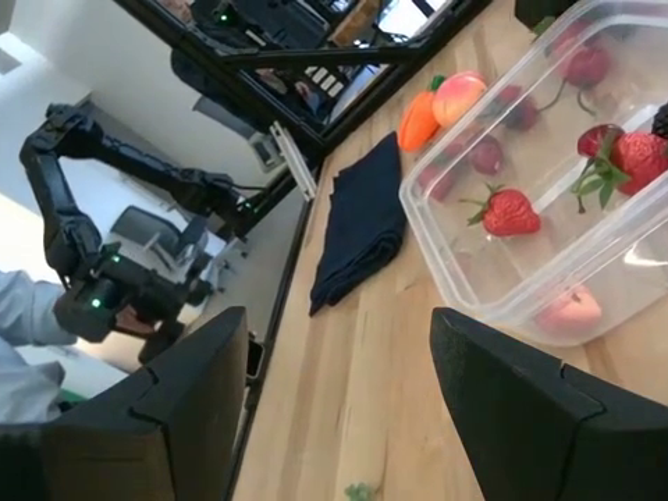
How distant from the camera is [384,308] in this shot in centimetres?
39.2

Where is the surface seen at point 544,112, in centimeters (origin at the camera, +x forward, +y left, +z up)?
(31.1, -14.1, 9.3)

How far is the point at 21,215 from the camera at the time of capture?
11.533 feet

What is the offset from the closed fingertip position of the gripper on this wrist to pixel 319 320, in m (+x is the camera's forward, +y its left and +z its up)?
(0.365, 0.020, -0.055)

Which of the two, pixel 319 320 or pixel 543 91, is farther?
pixel 319 320

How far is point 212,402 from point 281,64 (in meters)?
0.733

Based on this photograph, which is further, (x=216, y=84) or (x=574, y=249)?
(x=216, y=84)

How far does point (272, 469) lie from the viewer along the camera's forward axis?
14.96 inches

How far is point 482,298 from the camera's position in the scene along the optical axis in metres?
0.234

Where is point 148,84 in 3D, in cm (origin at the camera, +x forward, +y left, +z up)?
(387.4, 162.5, 145.4)

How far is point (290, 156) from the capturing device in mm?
780

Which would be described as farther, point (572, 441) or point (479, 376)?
point (479, 376)

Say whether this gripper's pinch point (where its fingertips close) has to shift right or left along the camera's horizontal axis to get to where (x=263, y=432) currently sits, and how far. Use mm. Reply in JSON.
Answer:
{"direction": "left", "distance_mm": 71}

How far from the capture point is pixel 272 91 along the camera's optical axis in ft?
2.545

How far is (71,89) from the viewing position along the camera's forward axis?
4.369 meters

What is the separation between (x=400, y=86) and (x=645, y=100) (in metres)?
0.472

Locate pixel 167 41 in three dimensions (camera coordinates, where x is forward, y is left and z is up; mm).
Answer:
(702, 263, 332)

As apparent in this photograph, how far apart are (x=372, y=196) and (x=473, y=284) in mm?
279

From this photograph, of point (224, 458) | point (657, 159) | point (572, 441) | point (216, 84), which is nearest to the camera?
point (572, 441)

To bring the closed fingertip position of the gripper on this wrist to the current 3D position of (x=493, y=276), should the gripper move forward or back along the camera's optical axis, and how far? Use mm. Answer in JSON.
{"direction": "forward", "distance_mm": 172}

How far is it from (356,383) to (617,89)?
0.269 meters

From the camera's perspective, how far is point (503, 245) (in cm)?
31.6

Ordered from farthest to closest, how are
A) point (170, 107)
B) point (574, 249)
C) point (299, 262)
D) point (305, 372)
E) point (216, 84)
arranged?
1. point (170, 107)
2. point (216, 84)
3. point (299, 262)
4. point (305, 372)
5. point (574, 249)

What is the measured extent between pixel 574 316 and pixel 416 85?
0.522m

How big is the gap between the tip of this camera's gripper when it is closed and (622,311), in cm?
16.7

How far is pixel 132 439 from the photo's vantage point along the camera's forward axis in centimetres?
4.6

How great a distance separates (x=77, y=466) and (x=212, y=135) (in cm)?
417.5
